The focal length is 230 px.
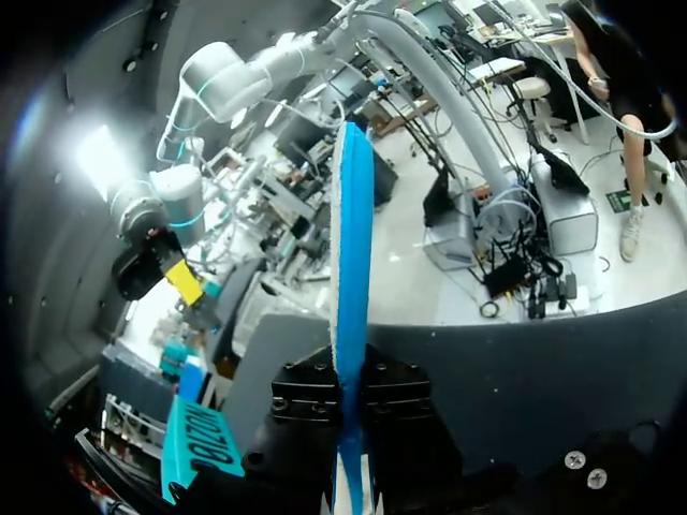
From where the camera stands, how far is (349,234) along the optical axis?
0.073 m

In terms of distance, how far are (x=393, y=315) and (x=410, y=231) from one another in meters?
0.675

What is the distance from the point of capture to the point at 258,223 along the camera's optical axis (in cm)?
373.1

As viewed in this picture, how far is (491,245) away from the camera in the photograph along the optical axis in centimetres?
83.0

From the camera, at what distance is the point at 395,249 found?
1.616 m

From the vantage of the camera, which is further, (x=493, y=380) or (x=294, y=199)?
(x=294, y=199)

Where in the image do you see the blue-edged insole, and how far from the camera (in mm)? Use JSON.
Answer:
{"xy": [351, 247], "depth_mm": 74}

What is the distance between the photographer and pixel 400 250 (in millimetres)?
1561

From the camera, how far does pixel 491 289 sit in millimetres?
808

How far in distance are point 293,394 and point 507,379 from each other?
7.21 inches

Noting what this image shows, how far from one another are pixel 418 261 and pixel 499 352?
1242 millimetres

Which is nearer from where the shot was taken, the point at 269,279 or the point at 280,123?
the point at 269,279

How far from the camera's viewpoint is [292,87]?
3.923 meters

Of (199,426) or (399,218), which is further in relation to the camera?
(399,218)

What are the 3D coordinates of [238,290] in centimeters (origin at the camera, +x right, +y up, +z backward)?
(-69.2, -16.3, -130.1)

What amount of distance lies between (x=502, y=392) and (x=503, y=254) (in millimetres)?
856

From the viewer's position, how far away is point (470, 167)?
1400 mm

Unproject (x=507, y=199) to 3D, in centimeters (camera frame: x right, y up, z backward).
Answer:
(59.9, 24.7, -68.4)
